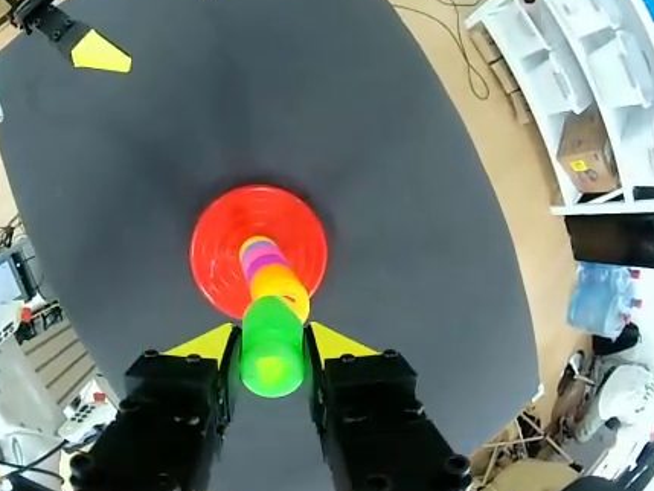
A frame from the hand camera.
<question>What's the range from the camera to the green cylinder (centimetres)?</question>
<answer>11.0 centimetres</answer>
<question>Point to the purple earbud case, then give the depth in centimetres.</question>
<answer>Not found</answer>
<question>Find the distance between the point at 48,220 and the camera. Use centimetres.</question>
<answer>32.3 centimetres</answer>
